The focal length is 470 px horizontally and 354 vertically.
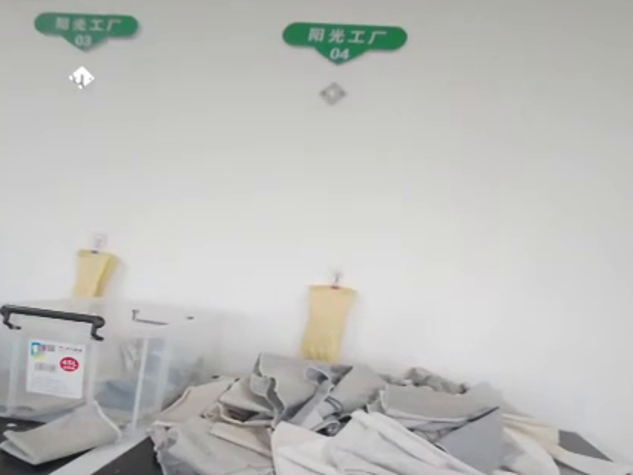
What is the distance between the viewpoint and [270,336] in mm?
1387

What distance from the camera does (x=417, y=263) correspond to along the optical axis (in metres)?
1.300

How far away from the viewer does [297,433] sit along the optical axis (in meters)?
0.708

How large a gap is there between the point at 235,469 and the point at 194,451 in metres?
0.079

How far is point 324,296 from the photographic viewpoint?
4.458 feet

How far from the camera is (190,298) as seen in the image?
146.0 centimetres

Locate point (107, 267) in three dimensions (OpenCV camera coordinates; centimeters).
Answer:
(-67.9, 12.6, 151.4)

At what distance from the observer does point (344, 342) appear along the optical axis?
1318mm

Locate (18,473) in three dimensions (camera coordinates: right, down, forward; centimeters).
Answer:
(-50.5, 51.5, 66.6)

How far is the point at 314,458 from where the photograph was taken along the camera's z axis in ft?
2.122

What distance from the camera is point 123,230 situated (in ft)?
5.003

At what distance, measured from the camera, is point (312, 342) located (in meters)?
1.331

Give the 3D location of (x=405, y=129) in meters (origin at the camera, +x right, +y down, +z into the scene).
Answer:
(0.226, -0.353, 1.370)
